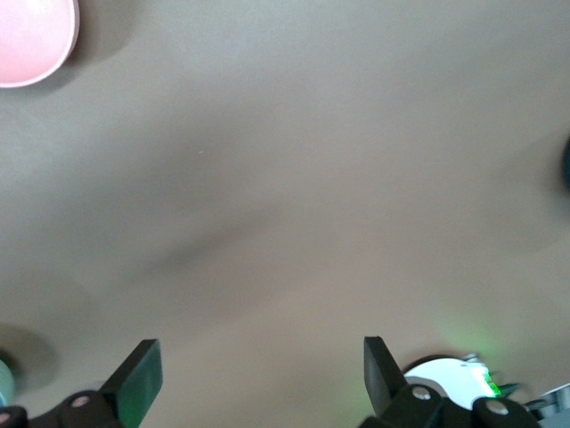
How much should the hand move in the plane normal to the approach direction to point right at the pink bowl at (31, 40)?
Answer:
213 mm to the left; 196 mm up
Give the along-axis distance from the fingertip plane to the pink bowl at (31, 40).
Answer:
163 mm
